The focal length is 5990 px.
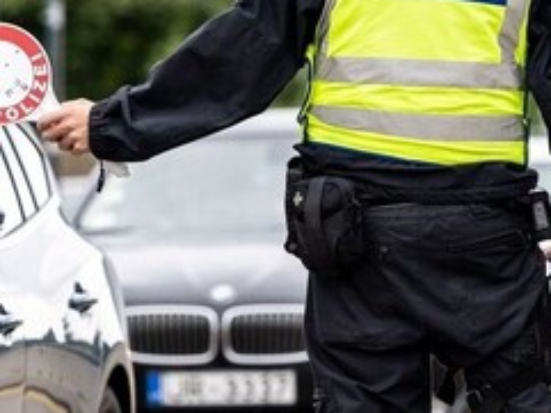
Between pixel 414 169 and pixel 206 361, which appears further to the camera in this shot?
pixel 206 361

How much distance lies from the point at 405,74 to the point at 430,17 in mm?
133

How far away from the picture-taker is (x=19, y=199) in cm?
1666

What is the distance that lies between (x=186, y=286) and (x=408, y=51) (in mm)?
13861

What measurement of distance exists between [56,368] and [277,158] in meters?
12.3

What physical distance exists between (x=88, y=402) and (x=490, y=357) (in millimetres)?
4731

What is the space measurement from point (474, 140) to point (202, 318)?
538 inches

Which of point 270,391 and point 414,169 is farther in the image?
point 270,391

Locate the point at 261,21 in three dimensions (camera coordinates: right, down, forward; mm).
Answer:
(-28, -374, 12098)

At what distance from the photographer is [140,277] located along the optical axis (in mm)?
26149

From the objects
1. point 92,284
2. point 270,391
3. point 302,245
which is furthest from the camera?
point 270,391

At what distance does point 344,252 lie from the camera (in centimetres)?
1183

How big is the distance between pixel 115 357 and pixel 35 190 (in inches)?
23.1

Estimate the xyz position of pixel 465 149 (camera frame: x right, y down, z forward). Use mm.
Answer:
(381, -115, 12033)

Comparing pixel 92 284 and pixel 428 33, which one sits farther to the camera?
pixel 92 284

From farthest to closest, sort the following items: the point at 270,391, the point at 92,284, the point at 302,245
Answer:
the point at 270,391, the point at 92,284, the point at 302,245

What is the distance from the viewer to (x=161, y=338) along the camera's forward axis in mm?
25850

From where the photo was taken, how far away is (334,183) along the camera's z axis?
1189 centimetres

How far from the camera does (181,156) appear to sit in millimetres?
28809

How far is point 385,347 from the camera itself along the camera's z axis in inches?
470

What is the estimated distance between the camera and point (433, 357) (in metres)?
12.6

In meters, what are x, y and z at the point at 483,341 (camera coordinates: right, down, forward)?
(0.42, 0.27, 11.97)

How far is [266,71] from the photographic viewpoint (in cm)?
1209
